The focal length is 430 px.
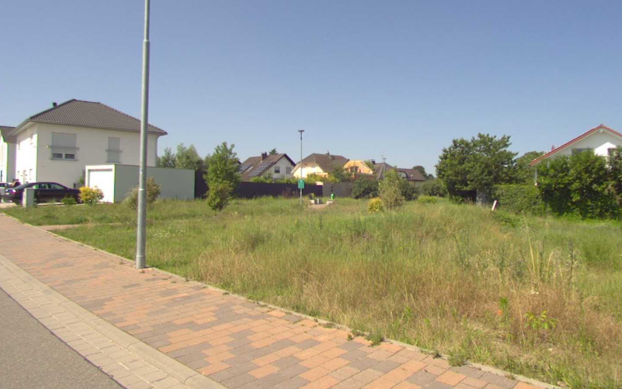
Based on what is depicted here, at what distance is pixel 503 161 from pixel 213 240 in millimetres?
33550

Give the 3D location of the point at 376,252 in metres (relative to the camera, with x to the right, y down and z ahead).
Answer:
(1.86, 1.56, 12.26)

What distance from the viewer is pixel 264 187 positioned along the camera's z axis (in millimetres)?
42205

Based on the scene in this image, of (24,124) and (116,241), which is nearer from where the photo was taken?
(116,241)

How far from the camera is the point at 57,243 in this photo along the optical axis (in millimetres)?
10449

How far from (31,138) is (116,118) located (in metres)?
6.45

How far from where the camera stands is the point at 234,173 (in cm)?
3112

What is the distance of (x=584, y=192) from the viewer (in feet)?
109

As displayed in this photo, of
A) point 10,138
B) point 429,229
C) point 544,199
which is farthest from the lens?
point 10,138

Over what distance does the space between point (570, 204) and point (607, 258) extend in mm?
20085

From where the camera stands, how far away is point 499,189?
37.1 m

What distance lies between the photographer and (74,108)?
119 ft

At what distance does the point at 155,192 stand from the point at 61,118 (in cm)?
1234

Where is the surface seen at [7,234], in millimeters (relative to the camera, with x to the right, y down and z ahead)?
(-8546, 1081, 12279)

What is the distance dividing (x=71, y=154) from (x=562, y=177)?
3775cm

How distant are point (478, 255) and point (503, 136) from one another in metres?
28.6

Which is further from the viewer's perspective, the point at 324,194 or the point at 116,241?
the point at 324,194

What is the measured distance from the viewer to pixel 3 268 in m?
7.61

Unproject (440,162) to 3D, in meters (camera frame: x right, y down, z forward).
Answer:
(12.42, -3.00, 41.57)

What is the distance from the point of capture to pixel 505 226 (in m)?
26.1

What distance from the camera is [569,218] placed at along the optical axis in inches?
1332

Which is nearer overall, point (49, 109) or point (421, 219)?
point (421, 219)

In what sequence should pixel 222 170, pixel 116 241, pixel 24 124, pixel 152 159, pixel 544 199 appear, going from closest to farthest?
pixel 116 241
pixel 222 170
pixel 24 124
pixel 544 199
pixel 152 159
